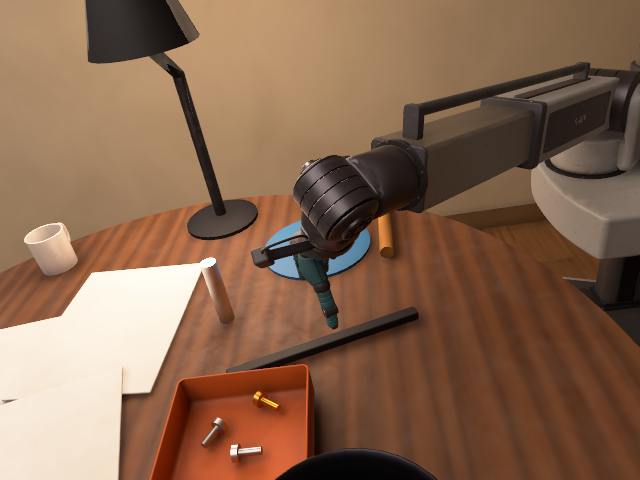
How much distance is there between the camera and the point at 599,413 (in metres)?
0.61

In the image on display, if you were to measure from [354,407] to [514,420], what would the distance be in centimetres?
19.7

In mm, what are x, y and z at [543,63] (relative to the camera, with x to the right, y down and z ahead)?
(837, -661, 1935)

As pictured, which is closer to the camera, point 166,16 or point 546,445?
point 546,445

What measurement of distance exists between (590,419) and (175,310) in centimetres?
64.7

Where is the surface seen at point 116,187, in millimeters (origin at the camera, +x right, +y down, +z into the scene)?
(-869, -224, 2206)

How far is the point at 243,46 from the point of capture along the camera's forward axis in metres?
1.90

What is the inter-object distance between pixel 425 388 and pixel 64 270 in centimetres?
78.7

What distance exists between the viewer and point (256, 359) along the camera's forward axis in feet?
2.49

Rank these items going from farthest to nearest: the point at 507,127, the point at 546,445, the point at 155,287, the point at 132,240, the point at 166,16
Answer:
the point at 132,240 → the point at 155,287 → the point at 166,16 → the point at 507,127 → the point at 546,445

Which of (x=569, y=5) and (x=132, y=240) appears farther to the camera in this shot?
(x=569, y=5)

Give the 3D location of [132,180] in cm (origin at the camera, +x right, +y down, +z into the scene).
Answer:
(-79.4, -25.2, 218.9)

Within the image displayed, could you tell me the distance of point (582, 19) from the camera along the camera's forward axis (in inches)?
72.91

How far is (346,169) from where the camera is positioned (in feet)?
1.67

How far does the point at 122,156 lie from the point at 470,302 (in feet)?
5.72

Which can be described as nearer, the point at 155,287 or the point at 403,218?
the point at 155,287

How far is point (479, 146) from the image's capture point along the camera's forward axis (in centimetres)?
63.6

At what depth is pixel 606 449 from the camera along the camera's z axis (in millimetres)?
575

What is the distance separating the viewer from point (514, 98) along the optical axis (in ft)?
2.47

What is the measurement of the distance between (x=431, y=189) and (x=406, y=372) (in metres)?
0.27

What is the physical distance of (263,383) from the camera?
70.4 cm

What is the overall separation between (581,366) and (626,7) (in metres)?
1.70

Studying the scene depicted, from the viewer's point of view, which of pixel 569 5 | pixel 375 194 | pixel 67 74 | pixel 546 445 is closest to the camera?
pixel 375 194
